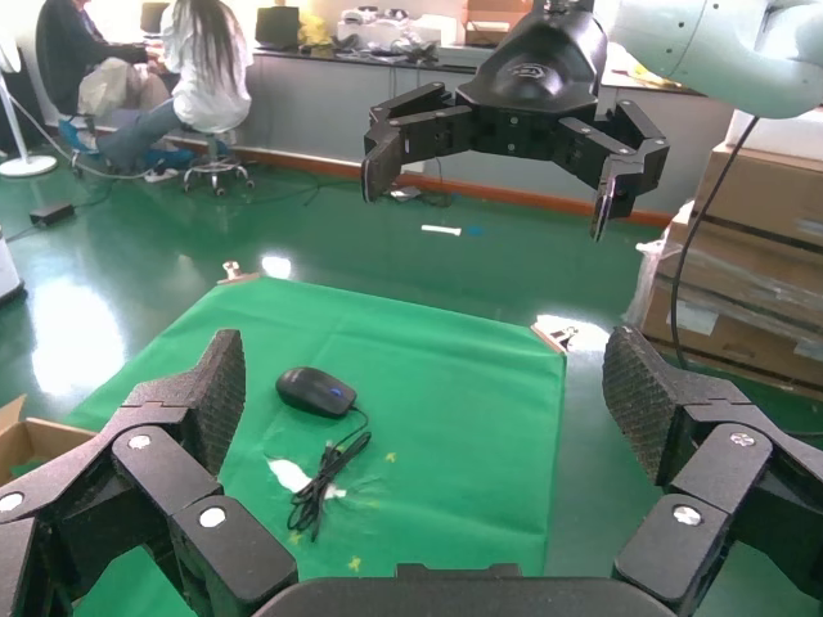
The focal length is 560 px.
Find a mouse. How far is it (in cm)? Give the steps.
Location: (311, 391)
Opposite edges: (279, 377), (351, 406)
Span in pixels = √((351 - 279)² + (406 - 377)²) = 78 px
True span ≈ 9.6 cm
Distance from the camera = focal length · true span / span in pixels = 560 · 9.6 / 78 = 68.9 cm
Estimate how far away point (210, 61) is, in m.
2.508
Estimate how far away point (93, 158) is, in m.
3.536
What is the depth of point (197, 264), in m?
2.522
